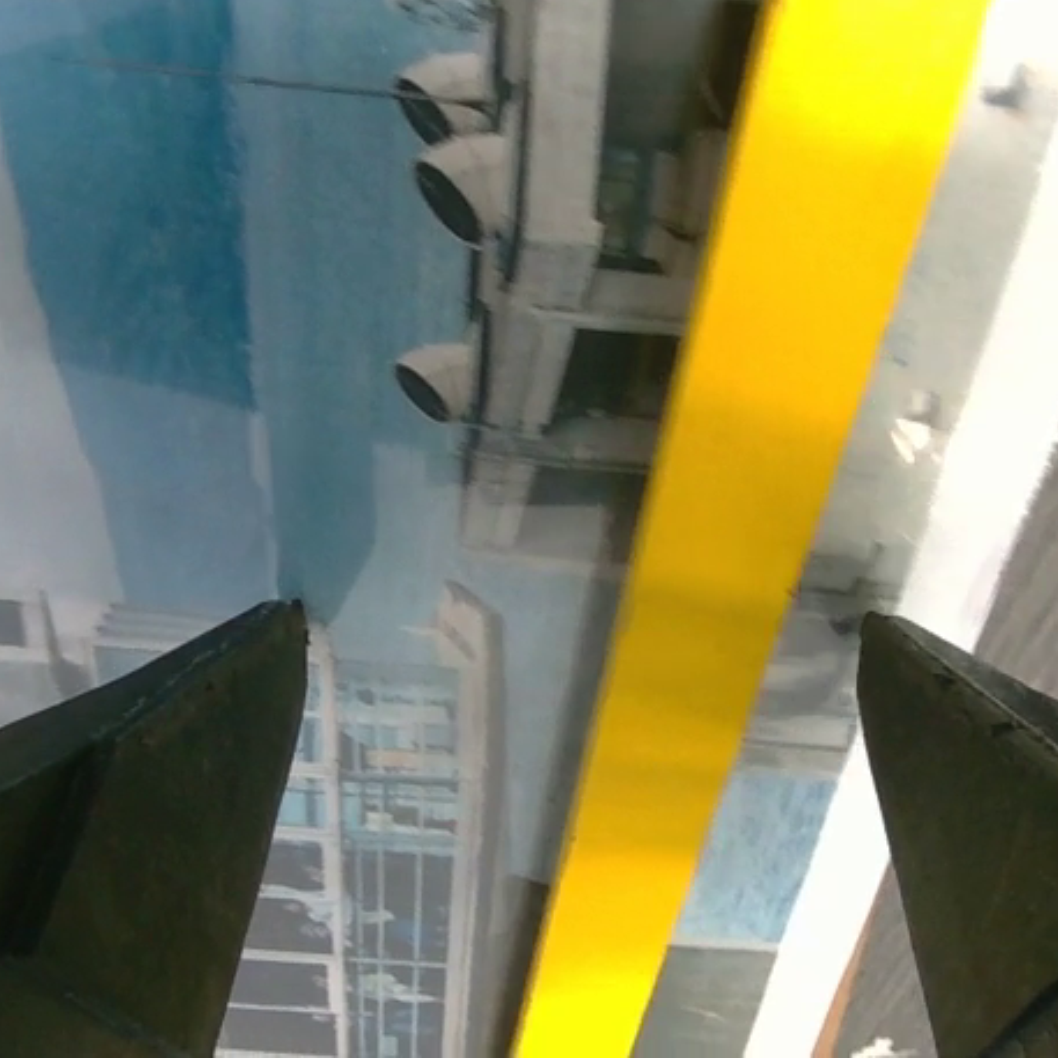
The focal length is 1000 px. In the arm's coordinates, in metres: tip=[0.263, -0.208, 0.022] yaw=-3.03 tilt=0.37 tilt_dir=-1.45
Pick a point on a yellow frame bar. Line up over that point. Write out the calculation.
Yellow frame bar: pixel (867, 49)
Where the gripper would land: (580, 616)
Error right in the picture ~ 0.027 m
Error up in the picture ~ 0.080 m
Picture right, in the arm's axes = (cos(yaw), sin(yaw)) = (cos(-3.03), sin(-3.03)) = (-0.994, -0.111)
Picture up, in the arm's axes = (-sin(yaw), cos(yaw)) = (0.111, -0.994)
Move = error right * picture right + error up * picture up = 0.027 * (-0.994, -0.111) + 0.080 * (0.111, -0.994) = (-0.018, -0.083) m
New position = tip + move = (0.263, -0.208) + (-0.018, -0.083) = (0.245, -0.291) m
Distance to move = sqrt((-0.018)**2 + (-0.083)**2) = 0.085 m
Lined up to begin with (within 0.02 m)? 0.085 >= 0.02, so no
